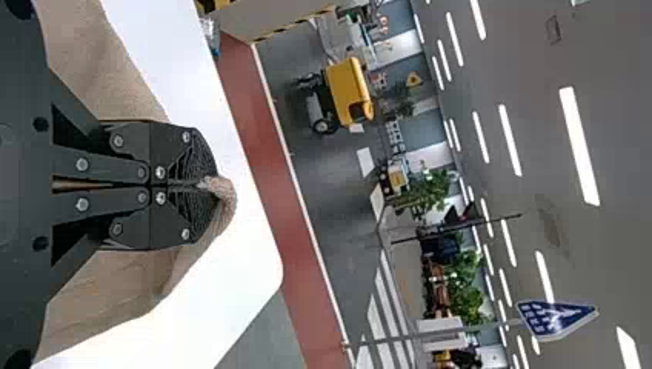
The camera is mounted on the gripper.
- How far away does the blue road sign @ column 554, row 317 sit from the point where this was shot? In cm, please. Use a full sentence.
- From the viewpoint of this photo, the blue road sign @ column 554, row 317 is 249.1 centimeters away.
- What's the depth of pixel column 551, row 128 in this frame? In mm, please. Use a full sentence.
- The camera is separated from pixel column 551, row 128 by 4021 millimeters.
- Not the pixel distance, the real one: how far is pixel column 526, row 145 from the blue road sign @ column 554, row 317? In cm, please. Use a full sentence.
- The actual distance between pixel column 526, row 145 and the blue road sign @ column 554, row 317 is close to 333.3 centimeters.
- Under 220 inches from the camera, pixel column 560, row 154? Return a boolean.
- True
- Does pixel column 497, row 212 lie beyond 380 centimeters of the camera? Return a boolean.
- True
